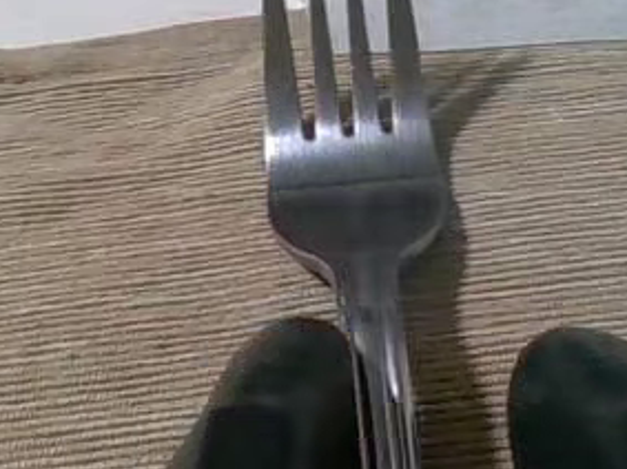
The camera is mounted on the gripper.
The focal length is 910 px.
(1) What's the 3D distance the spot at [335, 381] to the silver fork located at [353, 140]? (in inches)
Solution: approximately 2.0 inches
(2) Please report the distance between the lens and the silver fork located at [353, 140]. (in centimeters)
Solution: approximately 13.6 centimeters
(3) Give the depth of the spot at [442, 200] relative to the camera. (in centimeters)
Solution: approximately 12.4 centimeters
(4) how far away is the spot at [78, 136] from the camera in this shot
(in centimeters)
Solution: approximately 14.7 centimeters
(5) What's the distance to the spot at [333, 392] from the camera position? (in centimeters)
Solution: approximately 9.5 centimeters
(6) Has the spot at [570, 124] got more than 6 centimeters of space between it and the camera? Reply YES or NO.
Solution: YES
